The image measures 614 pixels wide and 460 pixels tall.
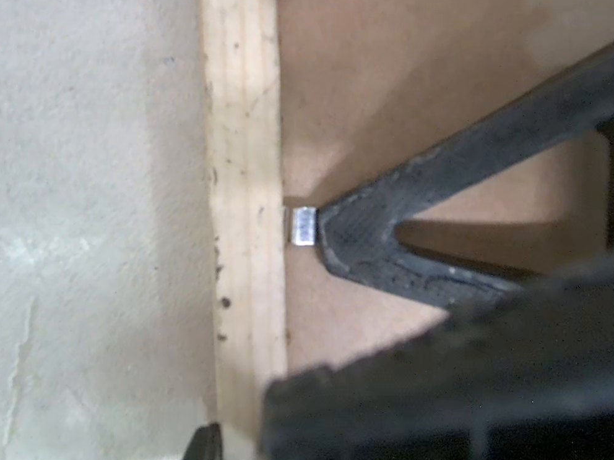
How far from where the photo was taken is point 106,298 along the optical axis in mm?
97

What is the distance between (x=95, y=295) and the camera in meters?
0.097

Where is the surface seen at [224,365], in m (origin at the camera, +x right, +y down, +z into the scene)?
(-0.018, 0.027, 0.087)

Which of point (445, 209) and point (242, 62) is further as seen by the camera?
point (445, 209)

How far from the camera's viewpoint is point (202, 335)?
0.104 meters

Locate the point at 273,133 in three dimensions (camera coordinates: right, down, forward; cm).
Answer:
(-0.7, -1.8, 8.3)

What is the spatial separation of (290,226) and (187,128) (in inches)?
1.30

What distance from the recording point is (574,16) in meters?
0.109

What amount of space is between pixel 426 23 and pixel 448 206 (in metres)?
0.042

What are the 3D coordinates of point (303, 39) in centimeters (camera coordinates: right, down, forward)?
(-0.1, -4.1, 9.5)

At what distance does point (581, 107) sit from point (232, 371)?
0.282ft

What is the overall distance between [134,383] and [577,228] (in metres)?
0.120

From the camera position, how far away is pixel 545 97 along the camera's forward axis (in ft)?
0.288

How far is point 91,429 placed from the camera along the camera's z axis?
102 millimetres

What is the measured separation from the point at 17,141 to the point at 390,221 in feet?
0.283

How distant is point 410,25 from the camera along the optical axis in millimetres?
100

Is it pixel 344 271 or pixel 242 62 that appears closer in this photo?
pixel 242 62

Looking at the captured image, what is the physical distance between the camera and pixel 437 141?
10.6 cm

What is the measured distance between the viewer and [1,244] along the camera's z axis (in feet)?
0.294

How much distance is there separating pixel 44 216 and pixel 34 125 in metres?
0.020
